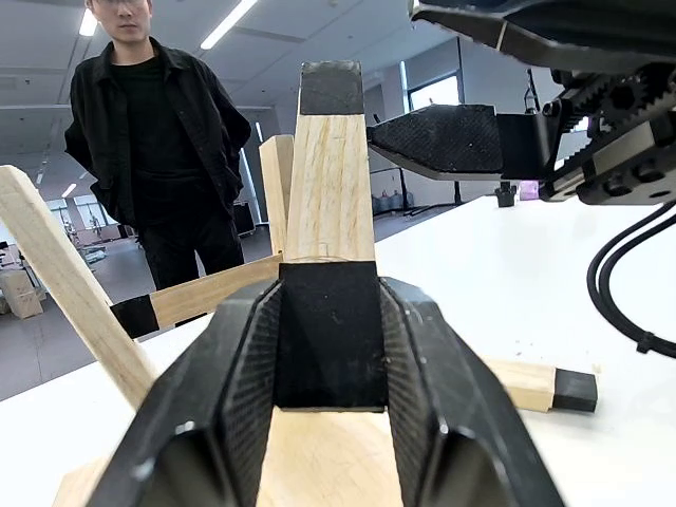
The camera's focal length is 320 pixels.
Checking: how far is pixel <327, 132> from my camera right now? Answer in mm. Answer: 114 mm.
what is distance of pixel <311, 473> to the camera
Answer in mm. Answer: 190 mm.
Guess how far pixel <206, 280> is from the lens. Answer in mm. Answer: 227 mm.
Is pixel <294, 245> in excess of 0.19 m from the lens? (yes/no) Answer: No.
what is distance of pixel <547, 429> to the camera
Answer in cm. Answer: 22.6 cm.
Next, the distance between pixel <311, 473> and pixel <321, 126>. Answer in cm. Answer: 18.8 cm.
